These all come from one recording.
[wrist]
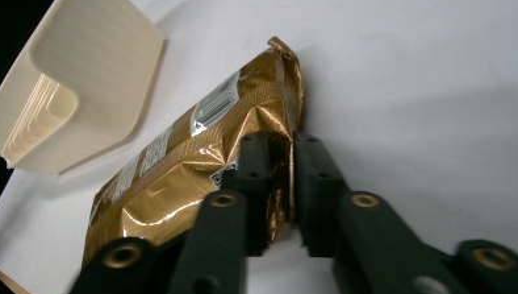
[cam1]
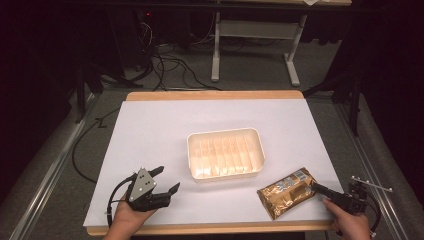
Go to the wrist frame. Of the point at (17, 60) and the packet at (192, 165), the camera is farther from the point at (17, 60).
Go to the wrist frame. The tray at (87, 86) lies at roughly 21 centimeters from the camera.
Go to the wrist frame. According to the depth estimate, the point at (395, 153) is 10 centimeters from the camera.
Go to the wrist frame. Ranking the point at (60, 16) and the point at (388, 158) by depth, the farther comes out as the point at (60, 16).
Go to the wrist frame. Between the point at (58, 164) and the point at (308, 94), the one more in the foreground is the point at (308, 94).
